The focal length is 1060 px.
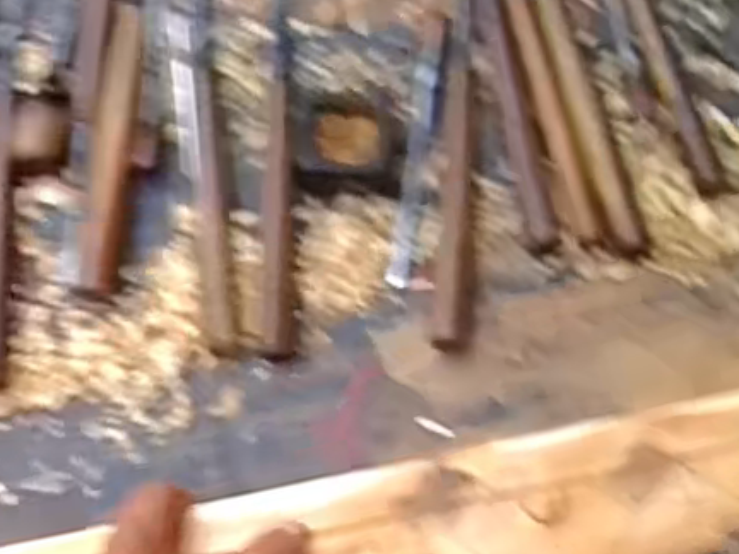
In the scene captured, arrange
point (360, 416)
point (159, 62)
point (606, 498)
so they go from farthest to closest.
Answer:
point (159, 62) > point (360, 416) > point (606, 498)

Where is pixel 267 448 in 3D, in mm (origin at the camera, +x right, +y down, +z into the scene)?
(-46, 78, 496)

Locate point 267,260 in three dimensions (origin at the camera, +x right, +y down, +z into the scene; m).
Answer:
(-0.048, -0.008, 0.517)

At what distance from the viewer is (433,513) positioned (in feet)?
1.473

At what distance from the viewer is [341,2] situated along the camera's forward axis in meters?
0.574

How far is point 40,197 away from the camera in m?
0.545

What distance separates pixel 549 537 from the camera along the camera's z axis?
441mm

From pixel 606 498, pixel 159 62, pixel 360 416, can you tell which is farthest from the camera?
pixel 159 62

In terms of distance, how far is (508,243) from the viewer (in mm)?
517

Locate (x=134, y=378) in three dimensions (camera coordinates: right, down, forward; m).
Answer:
(-0.110, 0.047, 0.510)

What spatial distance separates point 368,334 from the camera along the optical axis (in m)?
0.509

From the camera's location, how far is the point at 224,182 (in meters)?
0.537

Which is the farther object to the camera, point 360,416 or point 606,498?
point 360,416

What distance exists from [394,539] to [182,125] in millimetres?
239

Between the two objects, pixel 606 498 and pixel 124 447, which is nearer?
pixel 606 498

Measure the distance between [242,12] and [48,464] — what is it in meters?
0.253

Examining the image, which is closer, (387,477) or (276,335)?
(387,477)

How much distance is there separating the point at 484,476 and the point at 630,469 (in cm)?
6.2

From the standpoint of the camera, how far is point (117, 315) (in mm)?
523

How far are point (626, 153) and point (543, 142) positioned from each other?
4.3 cm

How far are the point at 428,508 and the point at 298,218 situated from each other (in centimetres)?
16.0

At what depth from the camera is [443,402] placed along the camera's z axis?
1.619 feet

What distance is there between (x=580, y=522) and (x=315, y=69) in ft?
0.882
